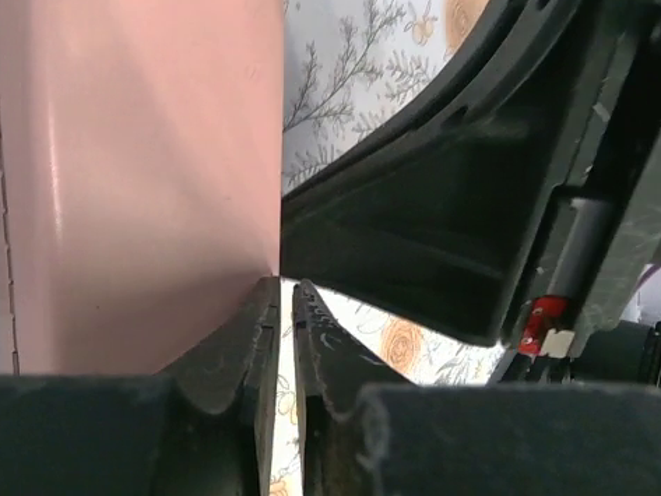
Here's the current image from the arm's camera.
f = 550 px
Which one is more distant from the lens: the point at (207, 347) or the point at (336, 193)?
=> The point at (336, 193)
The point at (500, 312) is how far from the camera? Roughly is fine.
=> 15 cm
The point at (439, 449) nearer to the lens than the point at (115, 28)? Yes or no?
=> Yes
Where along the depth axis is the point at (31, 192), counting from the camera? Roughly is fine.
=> 10 cm
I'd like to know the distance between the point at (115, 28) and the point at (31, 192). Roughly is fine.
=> 4 cm
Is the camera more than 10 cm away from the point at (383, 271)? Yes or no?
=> Yes
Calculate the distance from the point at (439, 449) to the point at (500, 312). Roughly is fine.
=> 12 cm
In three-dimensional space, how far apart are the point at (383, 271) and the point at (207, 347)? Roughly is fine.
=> 8 cm
